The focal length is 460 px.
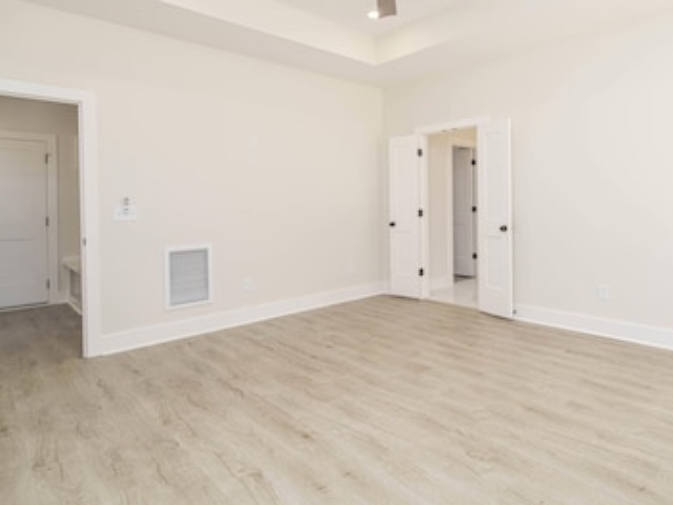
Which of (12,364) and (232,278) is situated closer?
(12,364)

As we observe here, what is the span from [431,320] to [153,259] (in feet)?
8.72

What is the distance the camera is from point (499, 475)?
2069 mm

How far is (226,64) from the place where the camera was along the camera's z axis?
470 cm

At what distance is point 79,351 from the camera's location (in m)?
4.46

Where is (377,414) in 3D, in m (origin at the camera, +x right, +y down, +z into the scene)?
(0.28, 0.92, 2.78)

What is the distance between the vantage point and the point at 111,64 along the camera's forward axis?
4.18 meters

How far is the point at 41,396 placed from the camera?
11.4 feet

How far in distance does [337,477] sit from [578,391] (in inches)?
64.1

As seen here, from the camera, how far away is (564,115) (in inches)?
153

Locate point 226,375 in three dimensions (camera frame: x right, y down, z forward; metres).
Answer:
(-0.71, 0.85, 3.61)

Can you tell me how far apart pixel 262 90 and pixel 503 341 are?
11.5ft

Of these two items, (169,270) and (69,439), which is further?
(169,270)

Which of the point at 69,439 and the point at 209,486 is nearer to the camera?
the point at 209,486

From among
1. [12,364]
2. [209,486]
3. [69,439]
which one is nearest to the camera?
[209,486]

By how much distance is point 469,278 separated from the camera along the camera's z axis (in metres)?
7.13

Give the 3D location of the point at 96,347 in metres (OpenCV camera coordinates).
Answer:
(-1.84, 0.72, 4.28)

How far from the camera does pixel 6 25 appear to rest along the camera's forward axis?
380cm

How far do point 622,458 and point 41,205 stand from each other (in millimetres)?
6728

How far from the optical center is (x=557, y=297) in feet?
13.5

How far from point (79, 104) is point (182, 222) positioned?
4.12ft

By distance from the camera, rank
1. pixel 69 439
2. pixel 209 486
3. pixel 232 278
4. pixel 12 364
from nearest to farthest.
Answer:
pixel 209 486 < pixel 69 439 < pixel 12 364 < pixel 232 278

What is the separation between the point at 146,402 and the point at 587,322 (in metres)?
3.48
